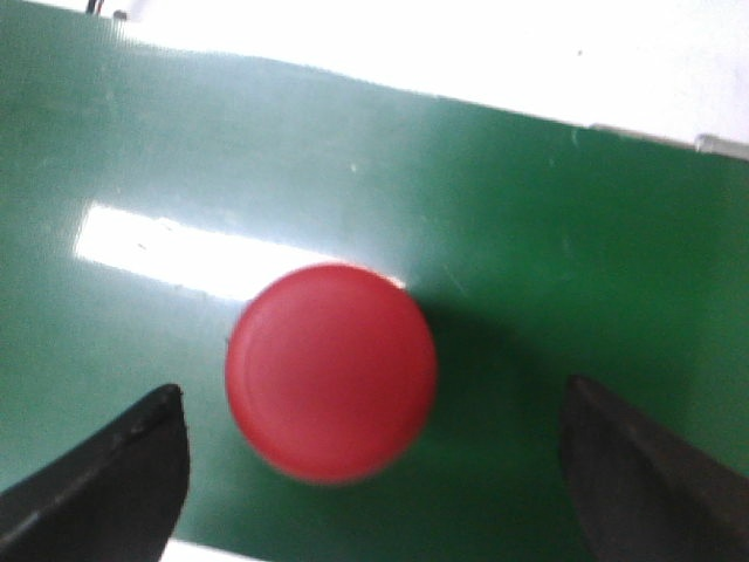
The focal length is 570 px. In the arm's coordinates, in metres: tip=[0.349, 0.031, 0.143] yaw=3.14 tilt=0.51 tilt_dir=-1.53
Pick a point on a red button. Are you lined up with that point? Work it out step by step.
Red button: at (331, 362)
Going straight down, the gripper lands at: (385, 425)
Offset right in the image ≈ -0.010 m
Offset up in the image ≈ 0.013 m
Image right, in the arm's axes = (cos(yaw), sin(yaw)) = (cos(3.14), sin(3.14)) = (-1.000, 0.002)
Image up, in the arm's axes = (-sin(yaw), cos(yaw)) = (-0.002, -1.000)
Move = offset right × image right + offset up × image up = -0.010 × (-1.000, 0.002) + 0.013 × (-0.002, -1.000) = (0.010, -0.013) m
Target = tip + move = (0.349, 0.031) + (0.010, -0.013) = (0.359, 0.018) m
Length of the move = √(0.010² + (-0.013)²) = 0.016 m
Lined up (within 0.02 m)? 0.016 < 0.02, so yes
